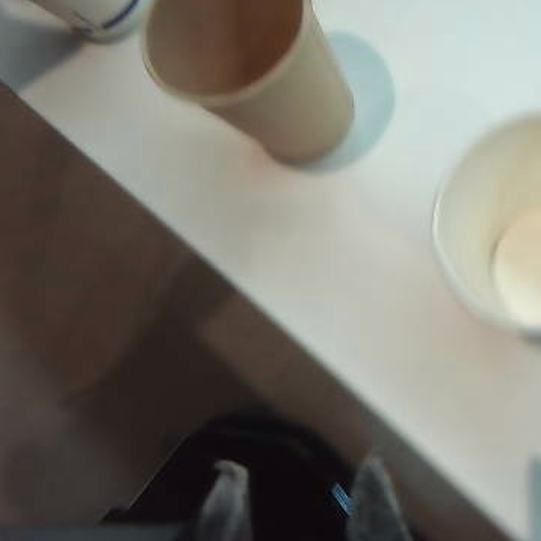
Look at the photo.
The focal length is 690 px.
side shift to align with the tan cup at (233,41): 6 centimetres left
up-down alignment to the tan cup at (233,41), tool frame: 3 centimetres down
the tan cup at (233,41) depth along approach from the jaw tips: 26 centimetres
